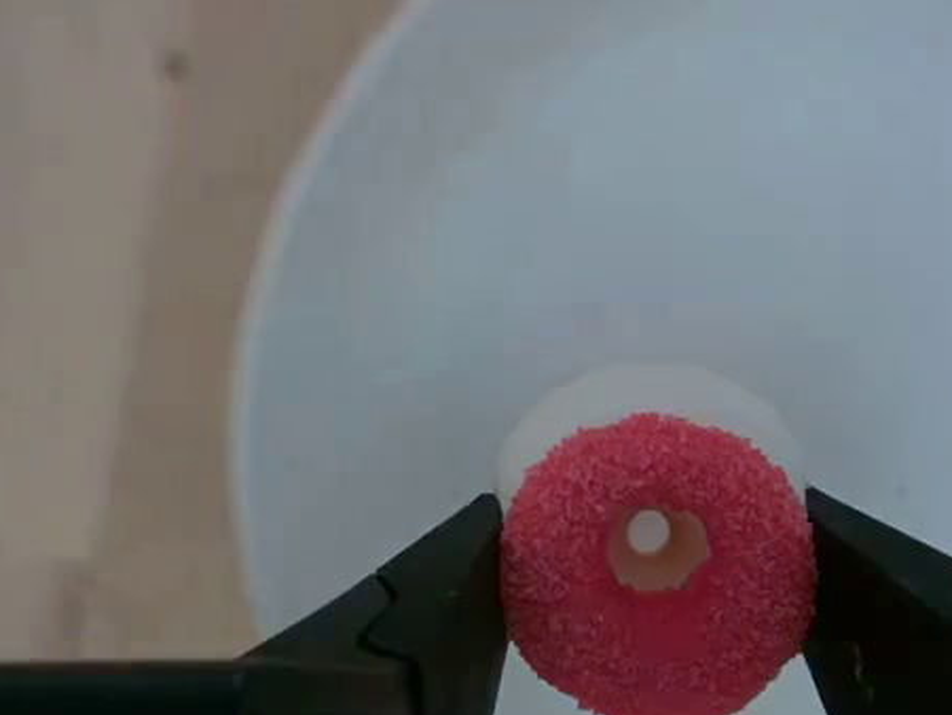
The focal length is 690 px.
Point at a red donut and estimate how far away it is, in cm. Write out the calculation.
Position in the image: (658, 570)
Edges: (503, 529), (810, 616)
Apparent size = √((810 - 503)² + (616 - 529)²) = 319 px
True size ≈ 4.2 cm
Distance = focal length · true size / apparent size = 690 · 4.2 / 319 = 9.1 cm
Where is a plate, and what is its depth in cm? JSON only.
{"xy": [910, 250], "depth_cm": 12.3}
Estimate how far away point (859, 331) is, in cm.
12.5
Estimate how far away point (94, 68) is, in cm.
11.4
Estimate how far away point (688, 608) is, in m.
0.089
